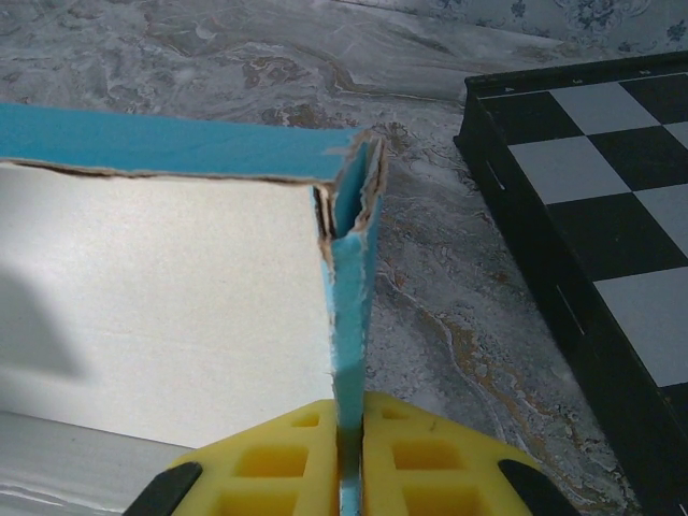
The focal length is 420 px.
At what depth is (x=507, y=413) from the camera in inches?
6.42

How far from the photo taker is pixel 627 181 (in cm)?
18.1

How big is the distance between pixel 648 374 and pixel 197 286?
0.136m

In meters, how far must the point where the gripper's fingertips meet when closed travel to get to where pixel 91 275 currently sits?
0.067

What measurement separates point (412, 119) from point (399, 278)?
0.426ft

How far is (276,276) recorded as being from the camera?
0.087 metres

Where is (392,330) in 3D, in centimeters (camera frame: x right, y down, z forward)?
(2.1, 3.2, 18.7)

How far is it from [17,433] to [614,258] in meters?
0.241

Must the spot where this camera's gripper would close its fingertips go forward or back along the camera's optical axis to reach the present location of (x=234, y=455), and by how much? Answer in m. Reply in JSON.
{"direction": "back", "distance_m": 0.025}

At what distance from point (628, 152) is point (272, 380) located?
0.190m

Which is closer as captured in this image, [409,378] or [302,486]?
[302,486]

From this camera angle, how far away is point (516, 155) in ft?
0.639

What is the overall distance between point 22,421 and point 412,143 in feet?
0.794

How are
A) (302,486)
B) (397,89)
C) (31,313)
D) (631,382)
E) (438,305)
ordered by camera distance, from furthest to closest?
(397,89) → (438,305) → (631,382) → (31,313) → (302,486)

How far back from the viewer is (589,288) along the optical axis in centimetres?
15.1

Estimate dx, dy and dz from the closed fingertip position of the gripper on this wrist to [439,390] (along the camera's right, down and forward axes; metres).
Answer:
(0.037, 0.018, 0.076)

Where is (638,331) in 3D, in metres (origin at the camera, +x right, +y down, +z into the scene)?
(0.098, 0.024, 0.139)

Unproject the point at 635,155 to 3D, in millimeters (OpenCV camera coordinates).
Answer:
(134, -48, 191)

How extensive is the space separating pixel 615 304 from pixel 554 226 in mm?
39

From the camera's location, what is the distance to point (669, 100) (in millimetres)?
216

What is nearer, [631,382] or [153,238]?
[153,238]

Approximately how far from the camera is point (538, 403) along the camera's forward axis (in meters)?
0.165

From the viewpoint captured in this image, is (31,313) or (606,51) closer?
(31,313)

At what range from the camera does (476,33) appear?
34.9cm

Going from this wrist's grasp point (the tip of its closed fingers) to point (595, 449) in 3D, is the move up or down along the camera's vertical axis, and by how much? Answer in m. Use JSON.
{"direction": "down", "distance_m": 0.036}

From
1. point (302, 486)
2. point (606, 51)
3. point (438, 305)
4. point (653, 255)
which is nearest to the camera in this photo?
point (302, 486)

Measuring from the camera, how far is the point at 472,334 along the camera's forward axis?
18.4cm
